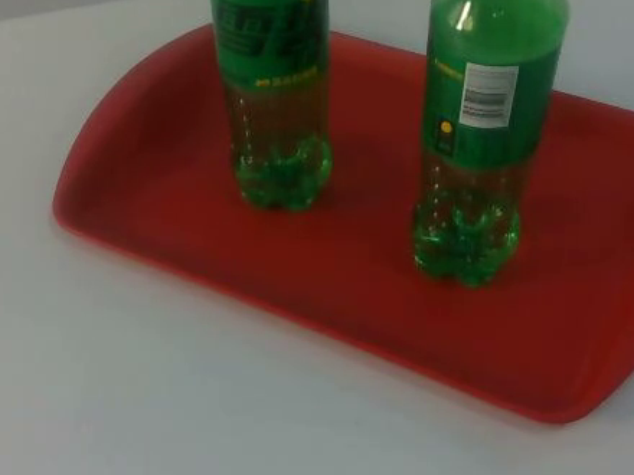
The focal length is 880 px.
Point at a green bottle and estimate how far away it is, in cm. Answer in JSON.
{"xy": [500, 12], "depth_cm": 38.1}
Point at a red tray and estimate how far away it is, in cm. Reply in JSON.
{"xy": [542, 343], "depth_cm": 48.3}
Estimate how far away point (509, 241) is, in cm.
49.7
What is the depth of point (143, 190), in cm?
57.3
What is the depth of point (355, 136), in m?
0.600
